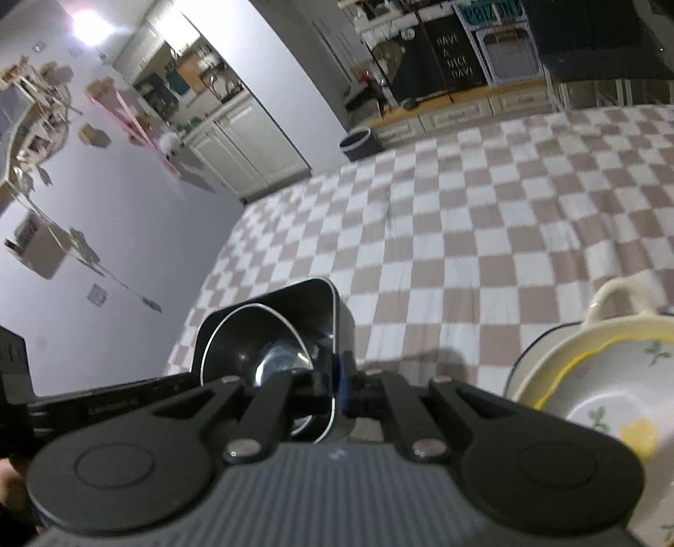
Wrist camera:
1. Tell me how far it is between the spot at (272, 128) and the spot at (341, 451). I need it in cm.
~229.9 cm
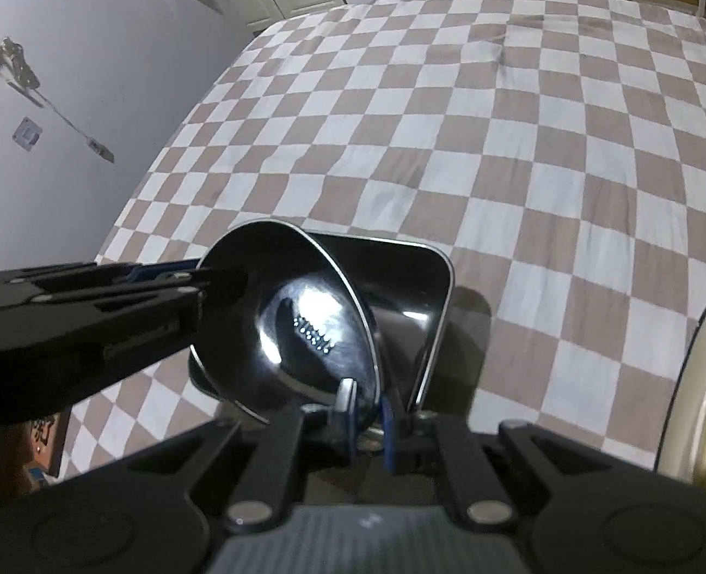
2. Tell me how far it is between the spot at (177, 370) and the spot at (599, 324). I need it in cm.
~30.1 cm
